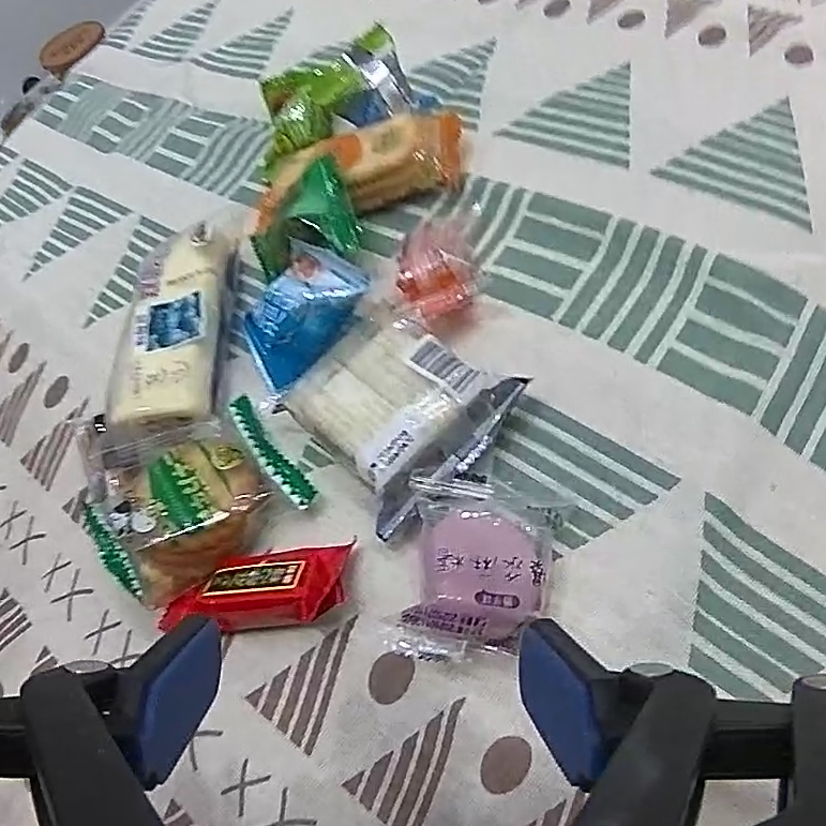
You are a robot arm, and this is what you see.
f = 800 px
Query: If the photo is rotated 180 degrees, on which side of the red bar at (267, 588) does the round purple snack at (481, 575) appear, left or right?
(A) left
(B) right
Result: A
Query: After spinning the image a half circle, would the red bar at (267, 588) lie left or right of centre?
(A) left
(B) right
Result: B
